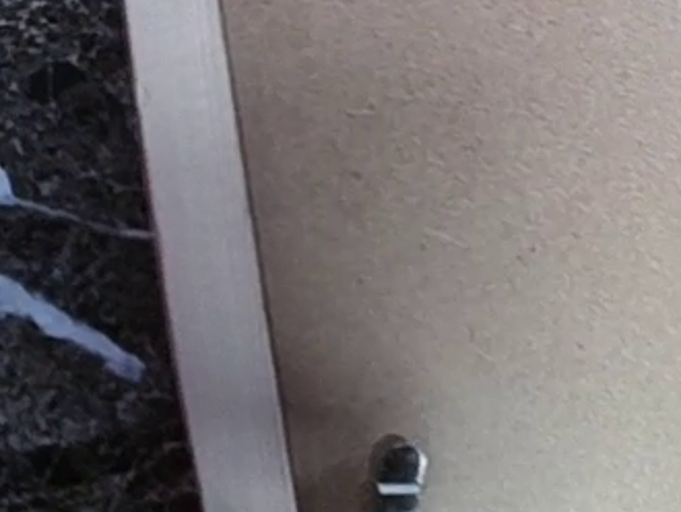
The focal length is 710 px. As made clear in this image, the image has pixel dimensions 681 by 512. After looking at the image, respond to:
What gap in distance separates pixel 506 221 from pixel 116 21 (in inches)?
3.13

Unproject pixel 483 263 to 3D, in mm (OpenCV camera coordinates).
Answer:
(26, 1, 129)

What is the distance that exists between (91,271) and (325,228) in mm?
40

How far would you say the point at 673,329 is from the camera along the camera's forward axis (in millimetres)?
143

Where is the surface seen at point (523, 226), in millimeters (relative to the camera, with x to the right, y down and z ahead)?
(35, -5, 131)

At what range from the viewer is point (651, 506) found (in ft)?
0.47

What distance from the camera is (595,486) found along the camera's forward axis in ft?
0.45

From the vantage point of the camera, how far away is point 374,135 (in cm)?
12.3

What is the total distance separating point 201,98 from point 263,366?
46 millimetres

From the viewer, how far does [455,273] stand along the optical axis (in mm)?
127

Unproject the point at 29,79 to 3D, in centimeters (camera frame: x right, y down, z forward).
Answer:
(-5.3, -3.0, 11.0)

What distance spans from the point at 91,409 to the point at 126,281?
0.02 meters

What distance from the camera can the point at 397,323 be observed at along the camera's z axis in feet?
0.41

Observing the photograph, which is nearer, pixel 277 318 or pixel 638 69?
pixel 277 318

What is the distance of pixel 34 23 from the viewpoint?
110 mm

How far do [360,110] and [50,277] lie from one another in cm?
6.1

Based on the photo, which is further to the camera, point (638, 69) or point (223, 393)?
point (638, 69)

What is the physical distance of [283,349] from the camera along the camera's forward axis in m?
0.12

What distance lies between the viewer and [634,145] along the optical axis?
13.9 centimetres
